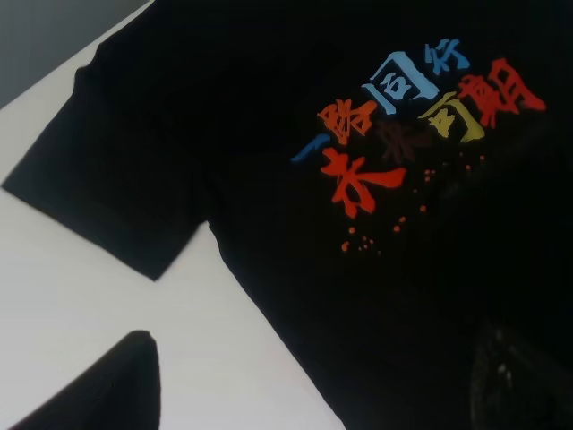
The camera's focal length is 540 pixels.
Operator: Fill the blank with right or left so the sentence is correct for the camera view: 'The gripper is not to the ___ of the red printed character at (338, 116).'
Robot: right
Operator: Turning the photo 90 degrees so its left edge becomes the bottom, would the red printed character be below or above the gripper?
Robot: above
